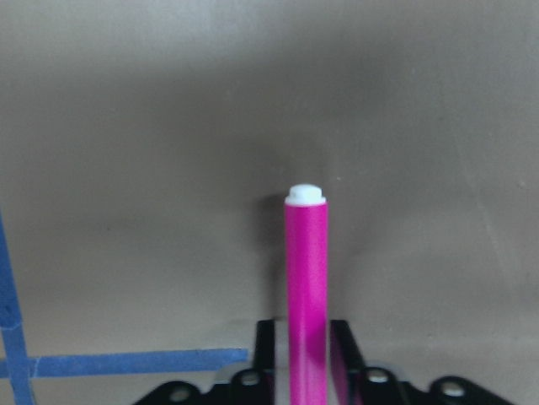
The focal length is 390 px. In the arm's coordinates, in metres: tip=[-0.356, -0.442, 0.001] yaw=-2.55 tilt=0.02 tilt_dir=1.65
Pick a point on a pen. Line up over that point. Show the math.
Pen: at (306, 278)
Spot straight below the gripper: (302, 344)
Gap right in the image ≈ 0.002 m
Gap up in the image ≈ 0.033 m
Image right, in the arm's axes = (cos(yaw), sin(yaw)) = (cos(-2.55), sin(-2.55)) = (-0.830, -0.558)
Image up, in the arm's axes = (-sin(yaw), cos(yaw)) = (0.558, -0.830)
Move = gap right × image right + gap up × image up = 0.002 × (-0.830, -0.558) + 0.033 × (0.558, -0.830) = (0.017, -0.029) m
Goal = tip + move = (-0.356, -0.442) + (0.017, -0.029) = (-0.339, -0.471) m
Distance to move = √(0.017² + (-0.029)²) = 0.034 m
Lined up before the move (within 0.02 m)? 0.034 ≥ 0.02, so no
